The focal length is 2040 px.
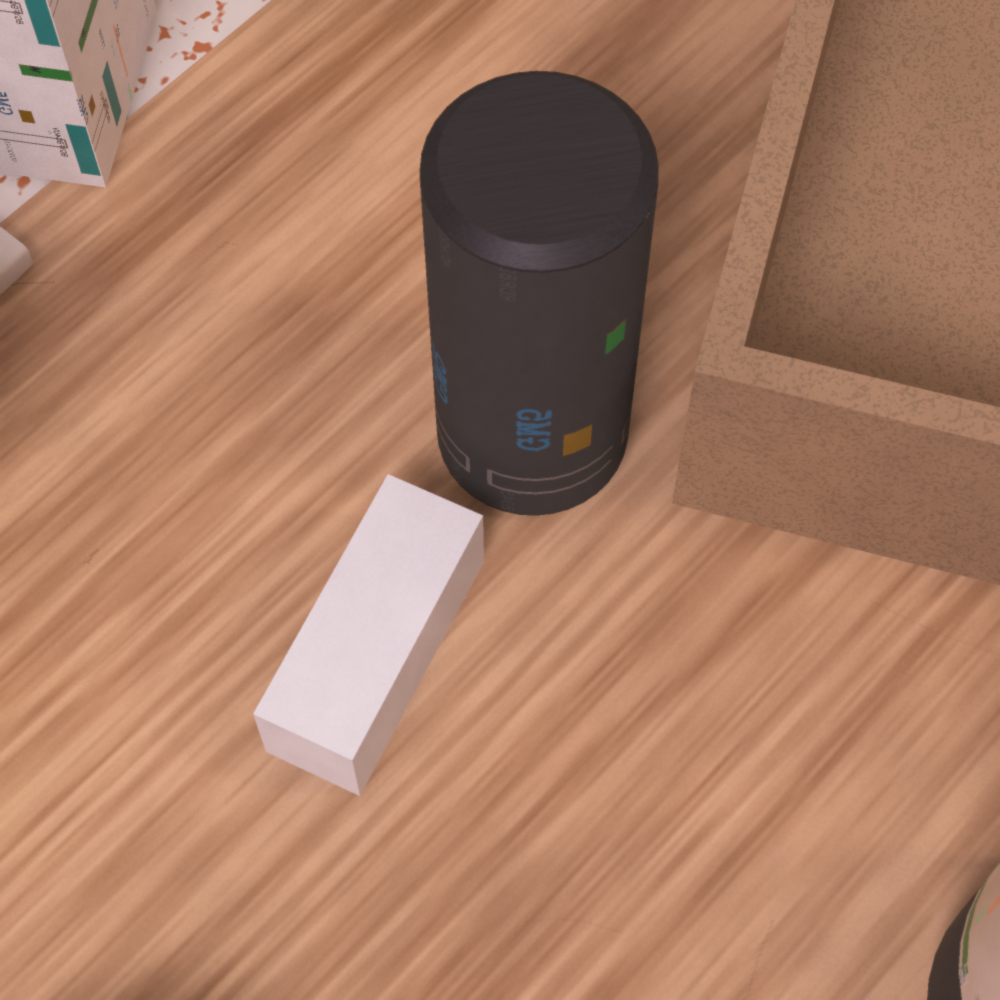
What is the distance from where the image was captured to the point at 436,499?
52.8cm

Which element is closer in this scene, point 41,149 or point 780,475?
point 780,475

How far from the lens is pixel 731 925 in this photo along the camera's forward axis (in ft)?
1.674

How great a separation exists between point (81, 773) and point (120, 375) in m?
0.117

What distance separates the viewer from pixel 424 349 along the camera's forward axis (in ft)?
1.907

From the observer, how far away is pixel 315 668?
508 millimetres

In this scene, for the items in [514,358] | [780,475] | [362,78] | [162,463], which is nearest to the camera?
[514,358]

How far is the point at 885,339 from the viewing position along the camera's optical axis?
579 millimetres

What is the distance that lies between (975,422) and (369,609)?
156 millimetres

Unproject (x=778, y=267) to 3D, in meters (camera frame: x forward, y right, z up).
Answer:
(0.589, 0.080, 0.067)

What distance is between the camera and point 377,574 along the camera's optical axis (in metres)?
0.519

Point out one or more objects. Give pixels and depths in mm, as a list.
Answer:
- block (371, 635): 512 mm

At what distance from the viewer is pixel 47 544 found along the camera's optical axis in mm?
555

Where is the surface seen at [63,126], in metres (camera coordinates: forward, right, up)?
(0.578, -0.124, 0.106)

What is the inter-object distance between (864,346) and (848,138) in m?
0.071

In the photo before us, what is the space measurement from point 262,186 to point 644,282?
6.65 inches

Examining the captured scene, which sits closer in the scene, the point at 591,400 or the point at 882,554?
the point at 591,400

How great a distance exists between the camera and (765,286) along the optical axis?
1.910ft
